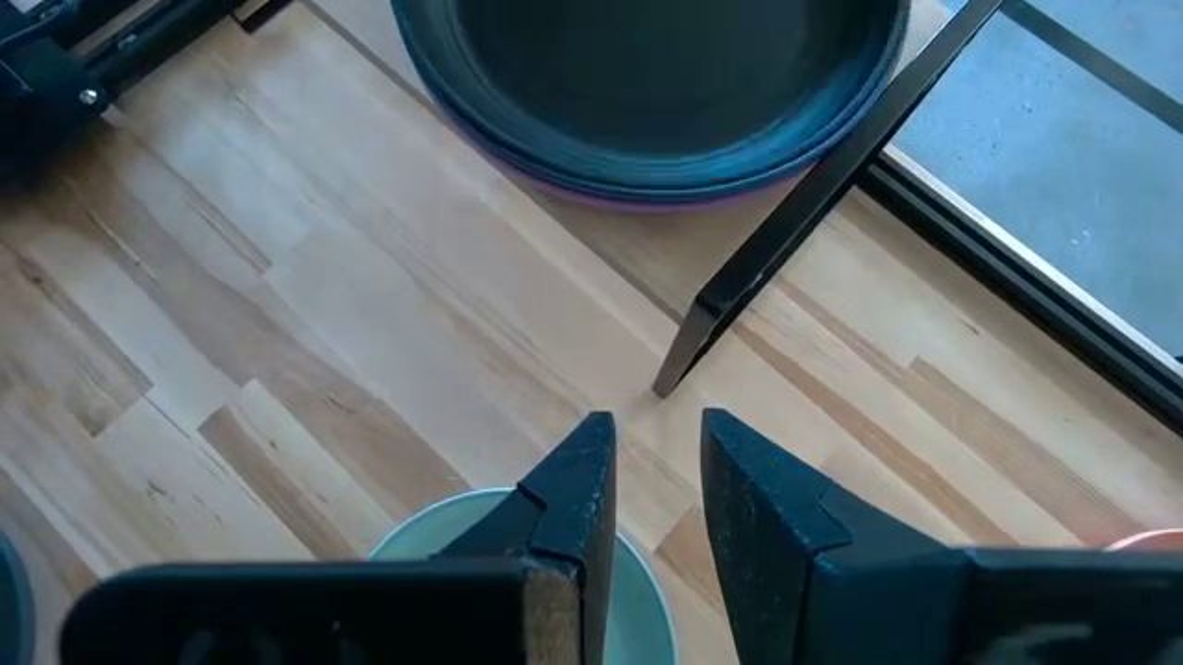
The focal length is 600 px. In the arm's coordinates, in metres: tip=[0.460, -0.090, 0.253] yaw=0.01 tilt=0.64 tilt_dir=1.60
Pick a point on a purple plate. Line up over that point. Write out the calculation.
Purple plate: pixel (638, 202)
Where the gripper would land: (626, 486)
Error right in the image: about 0.001 m
Error up in the image: about 0.090 m
Image right, in the arm's axes = (cos(yaw), sin(yaw)) = (cos(0.01), sin(0.01)) = (1.000, 0.010)
Image up, in the arm's axes = (-sin(yaw), cos(yaw)) = (-0.010, 1.000)
Move = error right * image right + error up * image up = 0.001 * (1.000, 0.010) + 0.090 * (-0.010, 1.000) = (0.000, 0.090) m
Goal = tip + move = (0.460, -0.090) + (0.000, 0.090) = (0.460, 0.000) m
Distance to move = sqrt(0.000^2 + 0.090^2) = 0.090 m
Lined up before the move (within 0.02 m)? 0.090 >= 0.02, so no
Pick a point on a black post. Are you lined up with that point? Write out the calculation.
Black post: pixel (812, 204)
Where the gripper would land: (626, 486)
Error right in the image: about 0.062 m
Error up in the image: about 0.089 m
Image right, in the arm's axes = (cos(yaw), sin(yaw)) = (cos(0.01), sin(0.01)) = (1.000, 0.010)
Image up, in the arm's axes = (-sin(yaw), cos(yaw)) = (-0.010, 1.000)
Move = error right * image right + error up * image up = 0.062 * (1.000, 0.010) + 0.089 * (-0.010, 1.000) = (0.061, 0.090) m
Goal = tip + move = (0.460, -0.090) + (0.061, 0.090) = (0.521, 0.000) m
Distance to move = sqrt(0.061^2 + 0.090^2) = 0.109 m
Lined up (within 0.02 m)? 0.109 >= 0.02, so no
